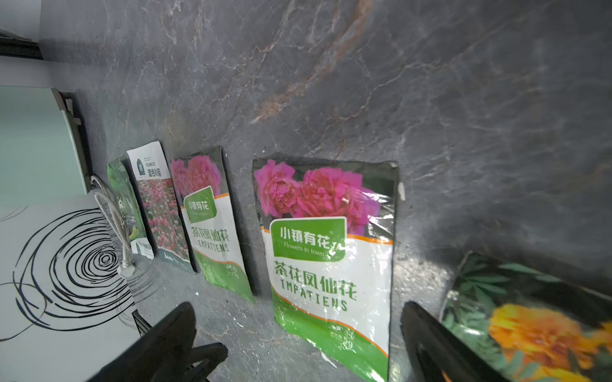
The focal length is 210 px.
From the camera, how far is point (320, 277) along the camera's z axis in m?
0.150

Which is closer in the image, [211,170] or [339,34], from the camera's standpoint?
[339,34]

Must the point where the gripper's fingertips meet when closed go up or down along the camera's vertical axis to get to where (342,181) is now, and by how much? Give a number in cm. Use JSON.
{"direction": "up", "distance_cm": 5.5}

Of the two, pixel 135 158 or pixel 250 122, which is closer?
pixel 250 122

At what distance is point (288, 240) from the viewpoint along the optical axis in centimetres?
15.7

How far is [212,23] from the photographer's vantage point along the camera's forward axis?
157 millimetres

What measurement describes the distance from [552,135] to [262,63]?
14.3 cm

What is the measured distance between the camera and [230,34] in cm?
15.0

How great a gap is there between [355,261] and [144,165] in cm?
31.5

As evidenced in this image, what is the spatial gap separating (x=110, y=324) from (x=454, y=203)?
3.054 feet

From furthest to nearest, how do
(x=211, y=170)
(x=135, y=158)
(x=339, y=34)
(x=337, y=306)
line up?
(x=135, y=158) → (x=211, y=170) → (x=337, y=306) → (x=339, y=34)

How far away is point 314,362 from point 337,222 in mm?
137

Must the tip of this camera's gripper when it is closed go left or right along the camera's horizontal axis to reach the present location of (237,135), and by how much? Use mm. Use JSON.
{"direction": "left", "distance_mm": 50}

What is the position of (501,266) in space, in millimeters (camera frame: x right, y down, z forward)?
(85, 30, 89)

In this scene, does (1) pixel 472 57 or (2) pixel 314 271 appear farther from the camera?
(2) pixel 314 271

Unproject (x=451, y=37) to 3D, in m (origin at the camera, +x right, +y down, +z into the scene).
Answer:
(0.059, -0.056, 0.083)

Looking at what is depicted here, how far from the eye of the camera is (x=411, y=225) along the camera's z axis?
0.111 m

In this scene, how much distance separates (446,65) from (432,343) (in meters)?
0.099

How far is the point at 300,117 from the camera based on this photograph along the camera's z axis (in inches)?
5.26

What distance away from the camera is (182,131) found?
0.726 ft

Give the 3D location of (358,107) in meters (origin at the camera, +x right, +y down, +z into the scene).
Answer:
(0.031, -0.040, 0.111)

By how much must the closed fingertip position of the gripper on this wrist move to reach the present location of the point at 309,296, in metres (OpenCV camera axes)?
(0.007, 0.024, 0.066)

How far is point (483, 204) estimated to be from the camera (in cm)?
9.1

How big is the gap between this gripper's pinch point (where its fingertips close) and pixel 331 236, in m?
0.051

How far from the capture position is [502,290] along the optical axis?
9.1cm

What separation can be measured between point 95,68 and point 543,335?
52.6cm

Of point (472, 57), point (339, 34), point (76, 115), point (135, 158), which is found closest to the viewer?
point (472, 57)
